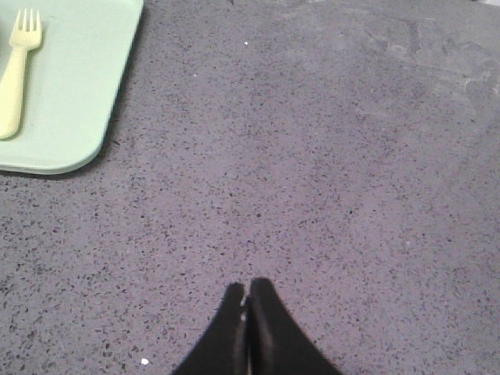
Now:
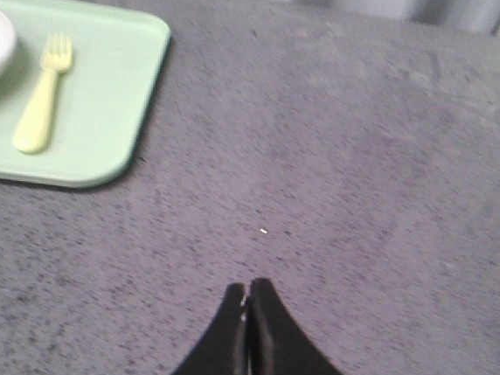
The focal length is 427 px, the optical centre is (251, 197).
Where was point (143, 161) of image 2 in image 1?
[117, 144]
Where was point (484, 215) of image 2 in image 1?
[447, 193]
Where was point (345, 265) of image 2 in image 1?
[311, 246]
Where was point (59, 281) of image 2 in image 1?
[36, 269]
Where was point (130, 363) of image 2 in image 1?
[106, 346]
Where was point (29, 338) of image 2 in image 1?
[9, 326]
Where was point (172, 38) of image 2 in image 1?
[146, 8]
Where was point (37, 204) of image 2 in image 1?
[11, 191]
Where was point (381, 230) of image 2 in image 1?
[347, 210]
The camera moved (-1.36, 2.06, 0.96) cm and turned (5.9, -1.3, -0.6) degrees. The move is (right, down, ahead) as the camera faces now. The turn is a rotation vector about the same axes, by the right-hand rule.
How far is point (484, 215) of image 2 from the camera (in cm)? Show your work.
In image 1: (447, 193)
Lens distortion: small
Without the rotation = (447, 193) rotated by (-5.9, 1.3, 0.6) degrees = (460, 239)
Disparity in x = 460 - 484 = -24 px
Pixels from centre = 460 - 251 = 209 px
Depth = (focal length × move right - pixels from centre × move ahead) / disparity = (427 × (-1.36) - 209 × 0.96) / (-24) = (-580.72 - 200.64) / (-24) = -781.36 / (-24) = 32.6 cm
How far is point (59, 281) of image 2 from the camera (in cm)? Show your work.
In image 1: (36, 269)
Lens distortion: small
Without the rotation = (36, 269) rotated by (-5.9, 1.3, 0.6) degrees = (42, 312)
Disparity in y = 312 - 281 = 31 px
Pixels from centre = 312 - 197 = 115 px
Depth = (focal length × move down - pixels from centre × move ahead) / disparity = (427 × 2.06 - 115 × 0.96) / 31 = (879.62 - 110.4) / 31 = 769.22 / 31 = 24.8 cm
